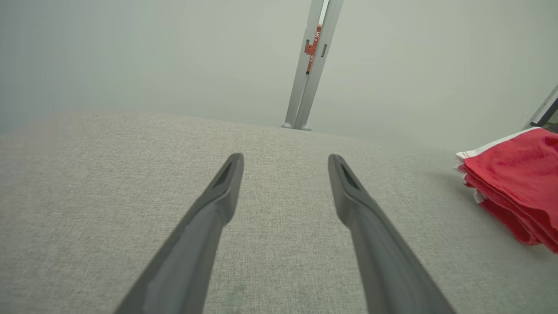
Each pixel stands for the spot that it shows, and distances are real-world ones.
1. Distance of point (x=282, y=90) relative to point (x=290, y=76)? Round it.
5 centimeters
2. I need to know if point (x=290, y=76) is closer than 100 centimeters to the camera.
A: No B: Yes
B
3. Is the camera closer to point (x=282, y=90) than to point (x=445, y=166)?
A: No B: Yes
A
4. For this photo, is point (x=113, y=196) or point (x=293, y=117) closer to the camera?
A: point (x=293, y=117) B: point (x=113, y=196)
B
5. From point (x=293, y=117), how far is point (x=388, y=87)?
A: 21 centimeters B: 33 centimeters
B
